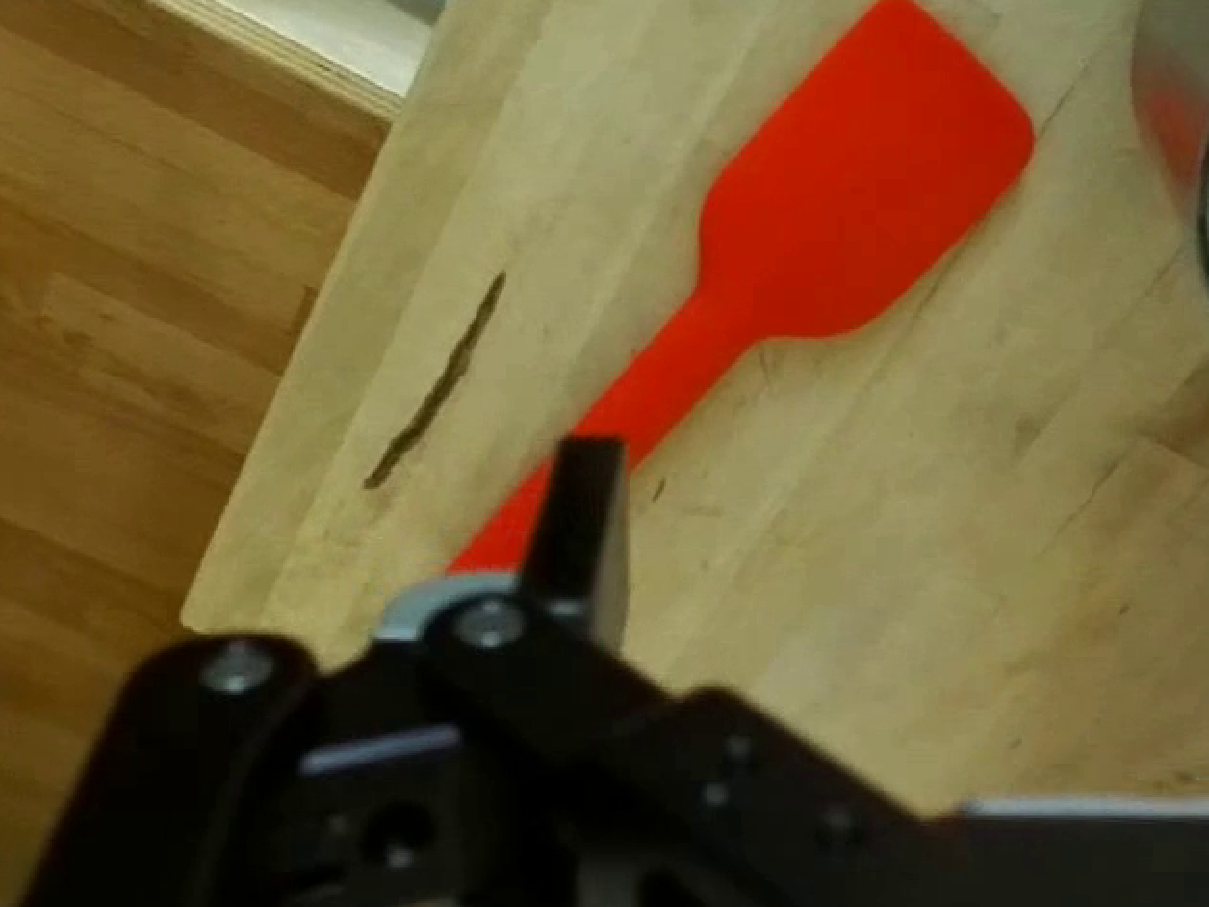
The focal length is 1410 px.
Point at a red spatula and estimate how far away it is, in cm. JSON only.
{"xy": [869, 180], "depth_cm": 33.7}
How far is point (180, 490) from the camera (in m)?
1.540
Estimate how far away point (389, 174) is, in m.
0.353
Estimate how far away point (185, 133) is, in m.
1.340
